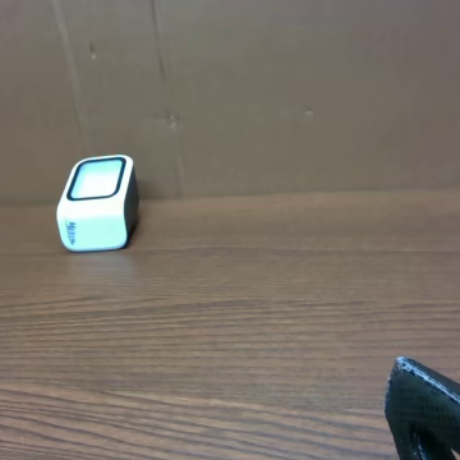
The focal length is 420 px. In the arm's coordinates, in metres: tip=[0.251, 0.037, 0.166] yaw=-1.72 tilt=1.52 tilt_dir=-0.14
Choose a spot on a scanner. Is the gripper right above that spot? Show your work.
Scanner: pixel (96, 202)
Going straight down, the gripper lands: below the image
Gap right in the image ~ -0.133 m
Gap up in the image ~ 0.411 m
Image right, in the arm's axes = (cos(yaw), sin(yaw)) = (cos(-1.72), sin(-1.72)) = (-0.149, -0.989)
Image up, in the arm's axes = (-sin(yaw), cos(yaw)) = (0.989, -0.149)
Move = gap right * image right + gap up * image up = -0.133 * (-0.149, -0.989) + 0.411 * (0.989, -0.149) = (0.426, 0.070) m
New position = tip + move = (0.251, 0.037) + (0.426, 0.070) = (0.677, 0.107) m
Distance to move = sqrt(0.426**2 + 0.070**2) = 0.432 m
Lined up (within 0.02 m)? 0.432 >= 0.02, so no
